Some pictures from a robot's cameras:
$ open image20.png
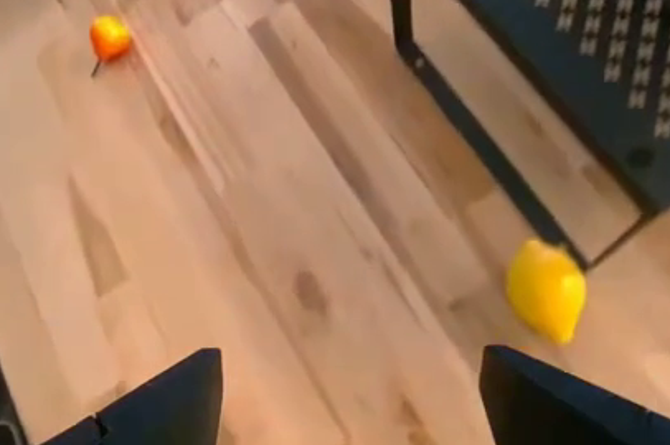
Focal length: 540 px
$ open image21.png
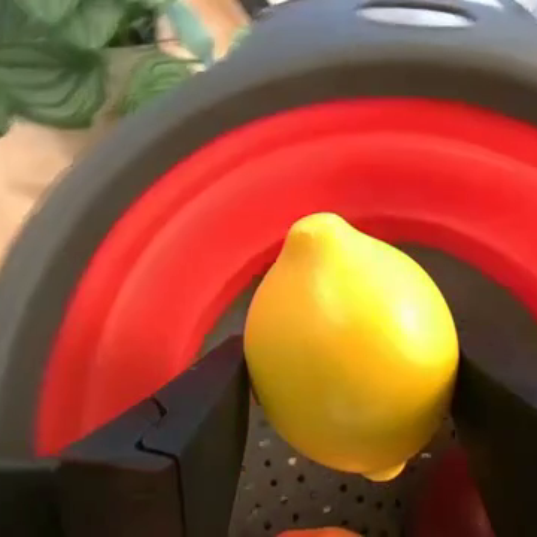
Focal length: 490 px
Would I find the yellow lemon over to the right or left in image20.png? Right
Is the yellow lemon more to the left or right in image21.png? Right
